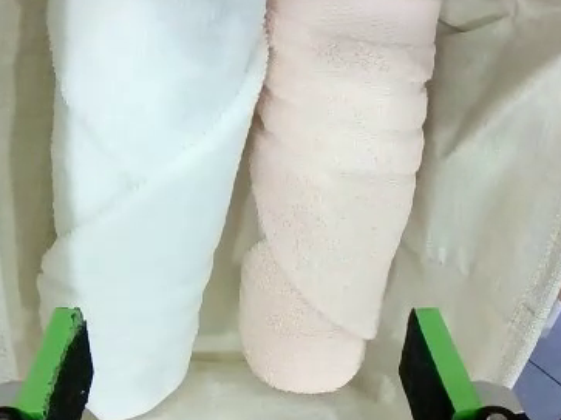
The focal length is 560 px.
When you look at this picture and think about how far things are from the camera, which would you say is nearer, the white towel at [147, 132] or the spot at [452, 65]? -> The white towel at [147, 132]
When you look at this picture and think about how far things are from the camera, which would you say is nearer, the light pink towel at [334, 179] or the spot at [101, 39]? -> The spot at [101, 39]
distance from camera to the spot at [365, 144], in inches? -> 8.2 in
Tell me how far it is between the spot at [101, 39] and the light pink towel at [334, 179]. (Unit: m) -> 0.102 m
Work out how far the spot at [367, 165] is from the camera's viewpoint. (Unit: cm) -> 21.2 cm
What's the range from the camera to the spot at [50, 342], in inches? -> 4.7 in
